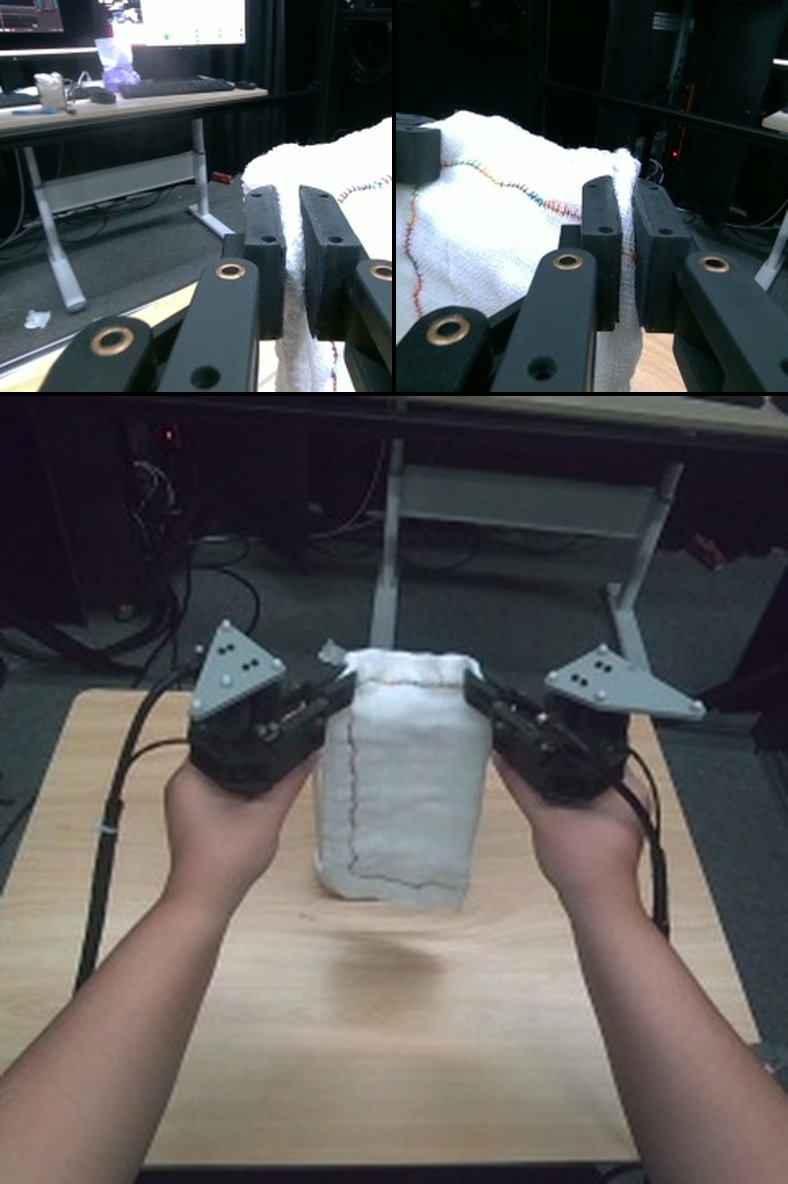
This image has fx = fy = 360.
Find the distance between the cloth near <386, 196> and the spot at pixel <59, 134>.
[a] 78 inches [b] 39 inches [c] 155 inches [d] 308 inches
[b]
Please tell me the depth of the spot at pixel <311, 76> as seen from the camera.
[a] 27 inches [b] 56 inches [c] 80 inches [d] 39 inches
[b]
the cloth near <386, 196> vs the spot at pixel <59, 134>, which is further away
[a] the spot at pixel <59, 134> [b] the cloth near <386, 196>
[a]
